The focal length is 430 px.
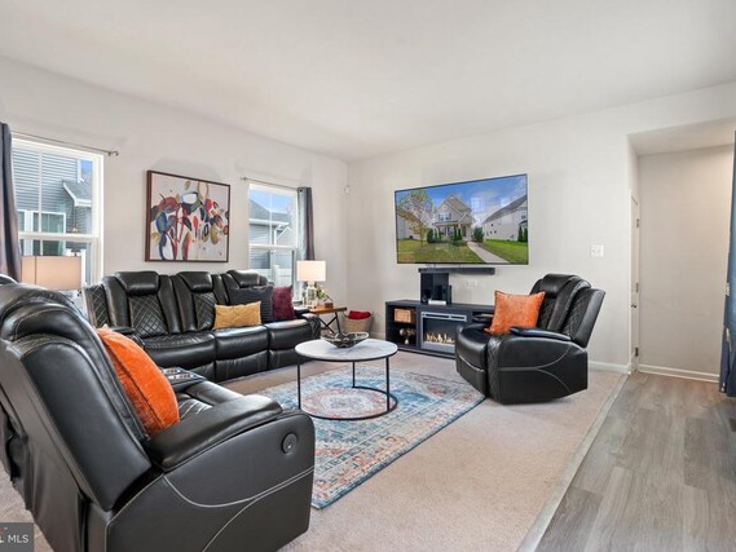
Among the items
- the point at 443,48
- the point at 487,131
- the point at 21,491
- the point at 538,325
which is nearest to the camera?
the point at 21,491

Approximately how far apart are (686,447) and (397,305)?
3288 millimetres

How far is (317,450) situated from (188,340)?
1691 millimetres

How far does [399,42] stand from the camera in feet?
10.0

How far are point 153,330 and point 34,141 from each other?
6.05ft

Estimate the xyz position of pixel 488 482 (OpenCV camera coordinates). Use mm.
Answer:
(599, 1033, 2138)

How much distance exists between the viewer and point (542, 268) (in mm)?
4836

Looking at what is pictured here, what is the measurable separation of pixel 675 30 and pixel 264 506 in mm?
3798

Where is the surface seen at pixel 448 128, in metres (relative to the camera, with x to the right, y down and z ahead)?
(0.93, -1.72, 5.00)

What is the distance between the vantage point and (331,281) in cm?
619

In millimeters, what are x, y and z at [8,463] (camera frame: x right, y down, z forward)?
(-1616, 843, 1874)

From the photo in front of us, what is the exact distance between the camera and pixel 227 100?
4.11 metres

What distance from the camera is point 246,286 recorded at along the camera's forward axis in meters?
4.60

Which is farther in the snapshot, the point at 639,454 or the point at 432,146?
the point at 432,146

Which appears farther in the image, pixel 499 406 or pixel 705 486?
pixel 499 406

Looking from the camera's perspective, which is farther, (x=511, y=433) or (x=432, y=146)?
(x=432, y=146)

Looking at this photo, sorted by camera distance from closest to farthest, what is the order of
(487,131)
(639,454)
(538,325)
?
(639,454) < (538,325) < (487,131)

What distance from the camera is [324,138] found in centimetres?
535

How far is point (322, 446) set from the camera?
2.48 m

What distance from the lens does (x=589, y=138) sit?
14.8 feet

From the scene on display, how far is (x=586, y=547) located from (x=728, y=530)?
2.12 feet

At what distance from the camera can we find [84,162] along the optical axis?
3.87 metres

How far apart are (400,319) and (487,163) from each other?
7.20ft
